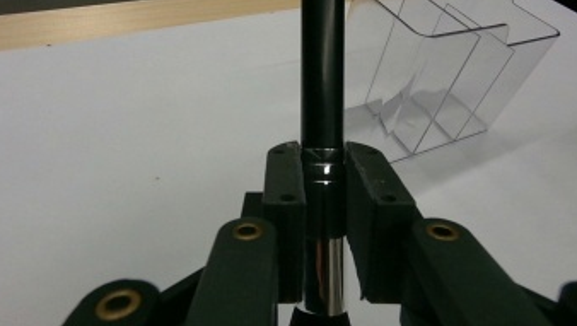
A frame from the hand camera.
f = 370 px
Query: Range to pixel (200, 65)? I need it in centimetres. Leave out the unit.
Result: 30.1
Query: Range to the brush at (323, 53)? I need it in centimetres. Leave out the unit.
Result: 8.6
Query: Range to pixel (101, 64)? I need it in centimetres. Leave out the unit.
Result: 28.5
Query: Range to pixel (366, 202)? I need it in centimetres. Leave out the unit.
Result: 7.4
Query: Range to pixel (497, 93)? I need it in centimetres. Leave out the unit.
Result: 24.6
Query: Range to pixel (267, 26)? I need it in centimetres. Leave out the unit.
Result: 35.5
